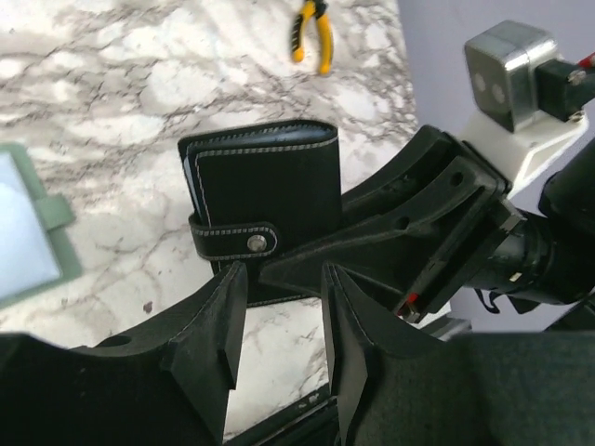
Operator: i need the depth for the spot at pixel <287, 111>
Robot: Roughly 16.3 in from the viewpoint.
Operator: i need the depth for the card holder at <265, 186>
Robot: Roughly 6.7 in from the viewpoint.
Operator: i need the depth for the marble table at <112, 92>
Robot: Roughly 11.8 in from the viewpoint.
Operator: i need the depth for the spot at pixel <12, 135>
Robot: Roughly 10.1 in from the viewpoint.
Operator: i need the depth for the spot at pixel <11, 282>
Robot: Roughly 9.3 in from the viewpoint.
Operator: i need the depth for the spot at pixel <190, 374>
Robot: Roughly 3.2 in from the viewpoint.
